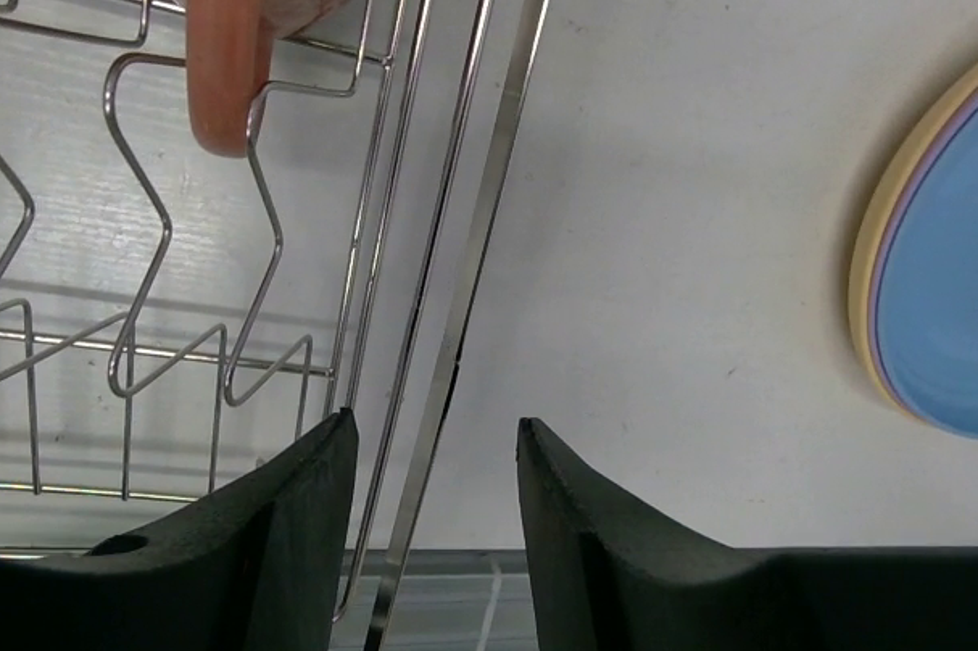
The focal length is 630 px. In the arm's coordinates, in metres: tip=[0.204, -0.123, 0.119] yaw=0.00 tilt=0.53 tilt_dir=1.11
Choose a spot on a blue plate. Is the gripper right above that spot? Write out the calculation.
Blue plate: pixel (925, 308)
Going straight down, the gripper lands at: (375, 286)
Error right in the picture ≈ 0.256 m
Error up in the picture ≈ -0.022 m
Picture right, in the arm's axes = (cos(yaw), sin(yaw)) = (cos(0.00), sin(0.00)) = (1.000, 0.000)
Picture up, in the arm's axes = (-sin(yaw), cos(yaw)) = (0.000, 1.000)
Move = error right × picture right + error up × picture up = 0.256 × (1.000, 0.000) + (-0.022) × (0.000, 1.000) = (0.256, -0.022) m
New position = tip + move = (0.204, -0.123) + (0.256, -0.022) = (0.460, -0.145) m
Distance to move = √(0.256² + (-0.022)²) = 0.257 m
Lined up (within 0.02 m)? 0.257 ≥ 0.02, so no
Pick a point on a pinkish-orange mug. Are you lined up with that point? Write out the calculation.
Pinkish-orange mug: pixel (242, 5)
Going straight down, the gripper lands at: (375, 286)
Error right in the picture ≈ -0.034 m
Error up in the picture ≈ 0.089 m
Picture right, in the arm's axes = (cos(yaw), sin(yaw)) = (cos(0.00), sin(0.00)) = (1.000, 0.000)
Picture up, in the arm's axes = (-sin(yaw), cos(yaw)) = (0.000, 1.000)
Move = error right × picture right + error up × picture up = -0.034 × (1.000, 0.000) + 0.089 × (0.000, 1.000) = (-0.034, 0.089) m
New position = tip + move = (0.204, -0.123) + (-0.034, 0.089) = (0.170, -0.034) m
Distance to move = √((-0.034)² + 0.089²) = 0.095 m
Lined up (within 0.02 m)? 0.095 ≥ 0.02, so no
